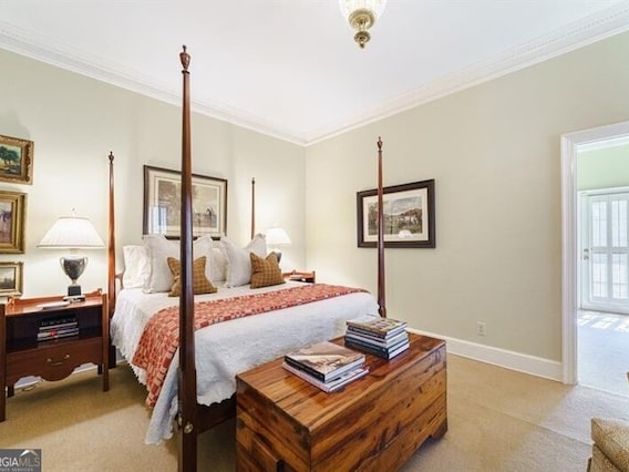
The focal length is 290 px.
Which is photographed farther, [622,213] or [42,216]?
[622,213]

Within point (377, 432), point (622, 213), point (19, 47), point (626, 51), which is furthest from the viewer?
point (622, 213)

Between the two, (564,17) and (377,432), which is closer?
(377,432)

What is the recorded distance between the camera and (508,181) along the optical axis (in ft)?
8.71

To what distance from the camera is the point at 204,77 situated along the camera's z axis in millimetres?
3047

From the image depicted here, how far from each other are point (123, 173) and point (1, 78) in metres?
1.04

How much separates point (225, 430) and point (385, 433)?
1.11m

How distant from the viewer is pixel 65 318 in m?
2.43

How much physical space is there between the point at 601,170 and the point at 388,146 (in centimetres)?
395

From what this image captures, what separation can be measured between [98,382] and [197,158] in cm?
242

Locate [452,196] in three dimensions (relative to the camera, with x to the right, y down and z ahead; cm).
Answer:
(149, -42, 305)

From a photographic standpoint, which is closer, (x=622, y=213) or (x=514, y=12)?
(x=514, y=12)

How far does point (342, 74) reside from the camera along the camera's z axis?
118 inches

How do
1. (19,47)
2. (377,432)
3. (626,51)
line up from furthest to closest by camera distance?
(19,47) → (626,51) → (377,432)

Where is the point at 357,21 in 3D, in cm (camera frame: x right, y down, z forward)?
(24, -117, 158)

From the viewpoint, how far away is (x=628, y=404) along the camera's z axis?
6.44ft

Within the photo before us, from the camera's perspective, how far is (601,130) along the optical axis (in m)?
2.16

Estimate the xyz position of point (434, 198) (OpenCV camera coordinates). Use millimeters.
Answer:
(1347, -411, 3175)

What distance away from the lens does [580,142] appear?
226cm

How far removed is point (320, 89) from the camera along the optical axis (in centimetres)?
327

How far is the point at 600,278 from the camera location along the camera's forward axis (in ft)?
15.0

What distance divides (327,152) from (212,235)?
81.7 inches

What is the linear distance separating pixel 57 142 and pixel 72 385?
209 cm
